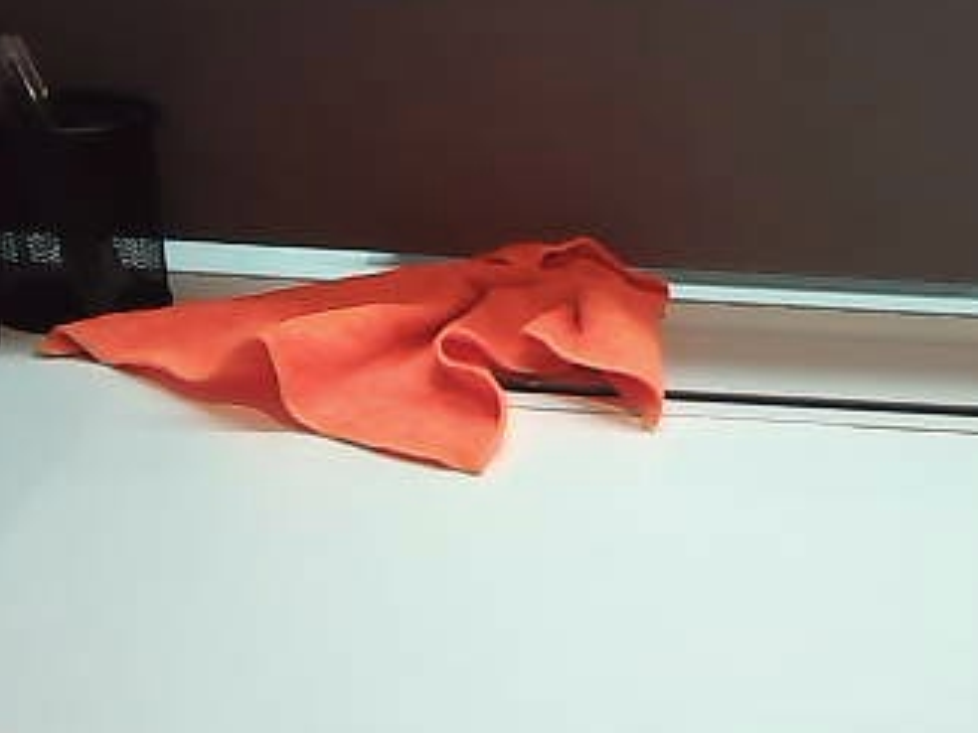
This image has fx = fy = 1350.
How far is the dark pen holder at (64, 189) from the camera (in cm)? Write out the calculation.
Physical span ~ 10.7 cm
Opposite edges: (53, 96), (87, 314)
Span in the image = sqrt((87 - 53)**2 + (314 - 96)**2) = 221 px
Depth = focal length * physical span / span in the image = 1350 * 10.7 / 221 = 65.4 cm
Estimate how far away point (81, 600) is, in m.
0.445
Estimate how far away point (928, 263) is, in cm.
71.4
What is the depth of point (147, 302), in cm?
68.7
